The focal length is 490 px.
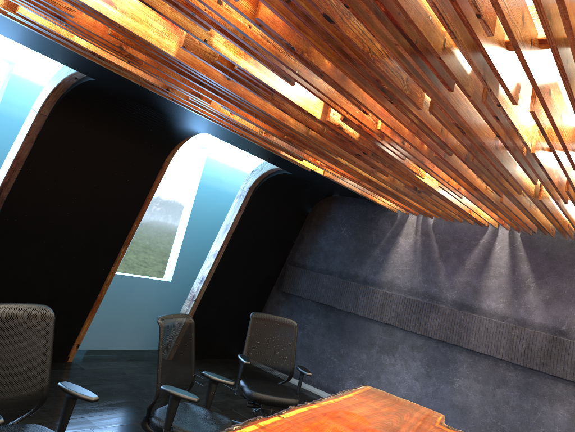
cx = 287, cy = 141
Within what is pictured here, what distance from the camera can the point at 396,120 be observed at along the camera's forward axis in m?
3.48

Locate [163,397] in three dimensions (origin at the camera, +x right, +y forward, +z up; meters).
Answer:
(-0.91, 3.62, -1.87)

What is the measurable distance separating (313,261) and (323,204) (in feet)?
3.20

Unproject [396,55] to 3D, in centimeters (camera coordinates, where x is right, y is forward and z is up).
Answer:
(53, 237, 42)

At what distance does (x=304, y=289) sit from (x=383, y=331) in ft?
4.98

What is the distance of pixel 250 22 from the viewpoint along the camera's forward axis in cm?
256

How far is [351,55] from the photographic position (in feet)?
8.08

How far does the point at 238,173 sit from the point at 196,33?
635cm

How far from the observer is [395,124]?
347 centimetres

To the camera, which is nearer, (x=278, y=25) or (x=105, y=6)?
(x=278, y=25)

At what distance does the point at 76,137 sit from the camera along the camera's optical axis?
17.3 feet

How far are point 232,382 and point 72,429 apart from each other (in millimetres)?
1575

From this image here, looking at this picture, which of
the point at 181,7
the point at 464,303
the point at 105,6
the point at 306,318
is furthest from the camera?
the point at 306,318

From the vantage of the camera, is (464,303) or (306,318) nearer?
(464,303)

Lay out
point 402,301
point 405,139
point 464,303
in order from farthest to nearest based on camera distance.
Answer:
point 402,301
point 464,303
point 405,139

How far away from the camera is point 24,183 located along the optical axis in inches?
198

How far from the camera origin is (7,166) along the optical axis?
4944 millimetres

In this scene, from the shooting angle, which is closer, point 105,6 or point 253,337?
point 105,6

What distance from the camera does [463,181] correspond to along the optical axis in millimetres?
4518

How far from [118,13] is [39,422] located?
368 centimetres

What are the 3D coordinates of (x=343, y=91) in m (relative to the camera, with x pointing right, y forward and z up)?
(0.34, 3.03, 0.31)

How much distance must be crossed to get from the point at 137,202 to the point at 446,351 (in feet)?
14.9

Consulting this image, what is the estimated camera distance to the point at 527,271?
21.0ft
